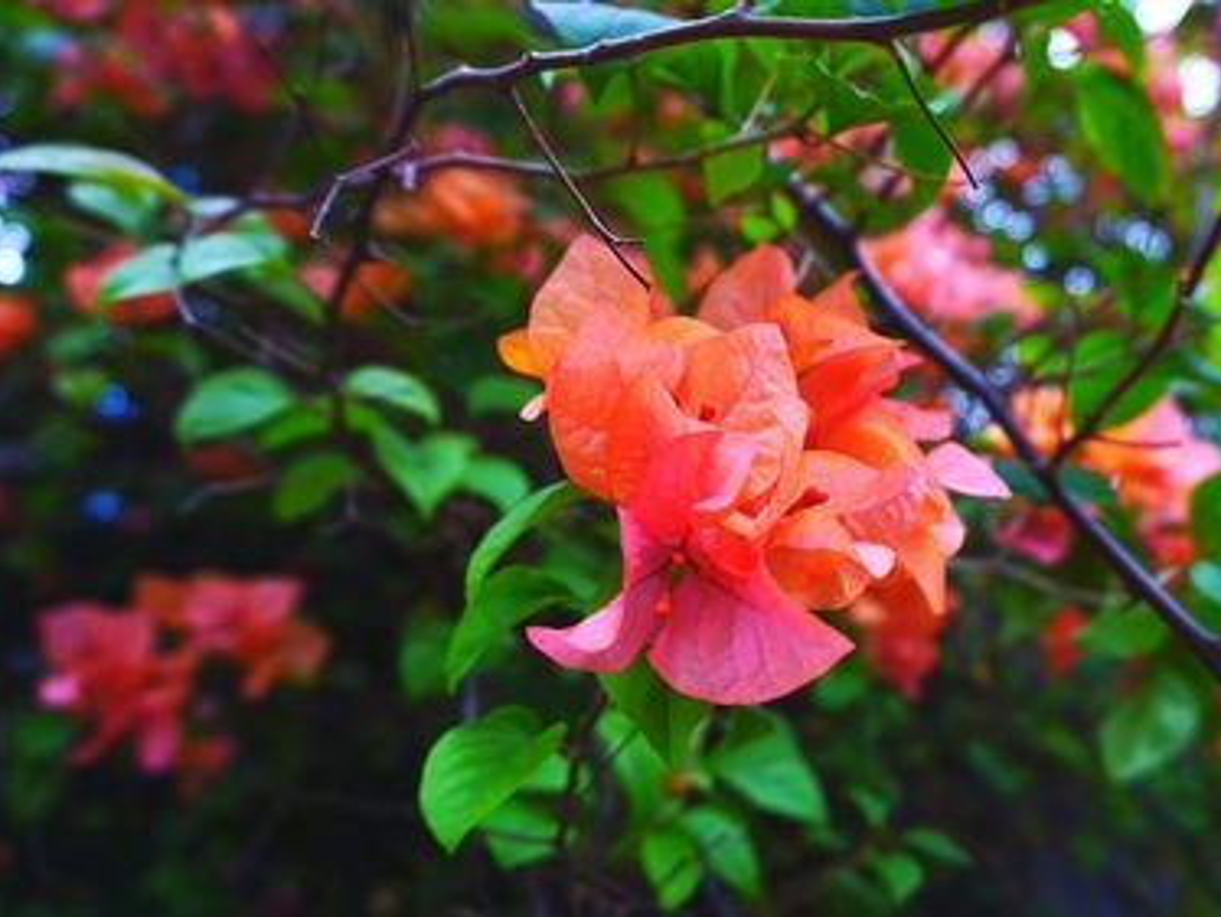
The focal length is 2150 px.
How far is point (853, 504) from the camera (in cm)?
43.7
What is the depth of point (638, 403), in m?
0.434
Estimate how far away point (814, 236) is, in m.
0.675
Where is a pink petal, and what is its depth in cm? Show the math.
Position in the image: (742, 641)
Edges: (657, 637), (850, 647)
Size in the image = √((850 − 657)² + (647 − 637)²) = 193 px
Actual size ≈ 3.8 cm
Distance = focal length × actual size ÷ size in the image = 2150 × 3.8 ÷ 193 = 42.3 cm
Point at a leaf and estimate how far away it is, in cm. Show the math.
Position in the image: (184, 265)
Edges: (99, 288), (279, 239)
Size in the image = √((279 − 99)² + (288 − 239)²) = 187 px
Actual size ≈ 5.4 cm
Distance = focal length × actual size ÷ size in the image = 2150 × 5.4 ÷ 187 = 62.1 cm
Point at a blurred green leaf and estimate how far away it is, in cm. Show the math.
Position in the image: (481, 768)
Edges: (426, 820), (537, 719)
Size in the image = √((537 − 426)² + (820 − 719)²) = 150 px
Actual size ≈ 3.4 cm
Distance = focal length × actual size ÷ size in the image = 2150 × 3.4 ÷ 150 = 48.7 cm
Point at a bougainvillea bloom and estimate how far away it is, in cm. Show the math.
Position in the image: (742, 474)
Edges: (566, 259), (912, 683)
Size in the image = √((912 − 566)² + (683 − 259)²) = 547 px
Actual size ≈ 11.2 cm
Distance = focal length × actual size ÷ size in the image = 2150 × 11.2 ÷ 547 = 44.0 cm
